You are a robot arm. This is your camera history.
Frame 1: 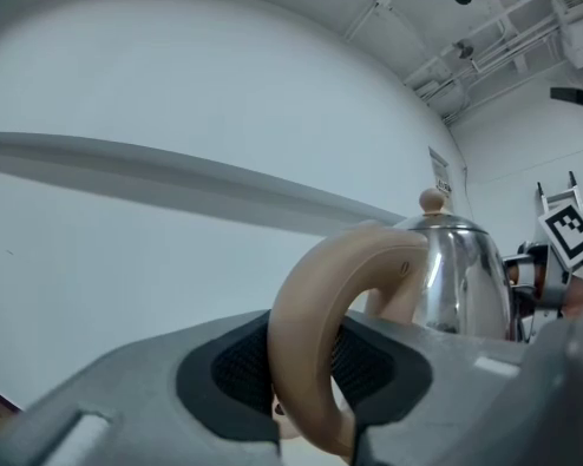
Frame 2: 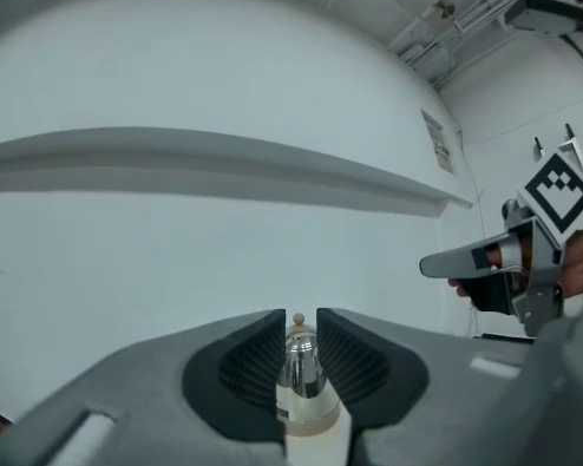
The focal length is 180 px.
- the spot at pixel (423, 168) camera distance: 35 inches.
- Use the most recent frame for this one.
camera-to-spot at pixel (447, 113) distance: 59 inches.
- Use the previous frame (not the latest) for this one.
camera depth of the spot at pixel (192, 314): 23 inches.
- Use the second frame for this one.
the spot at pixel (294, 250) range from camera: 27 inches.
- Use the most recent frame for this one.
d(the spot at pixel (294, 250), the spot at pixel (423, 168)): 37 inches.
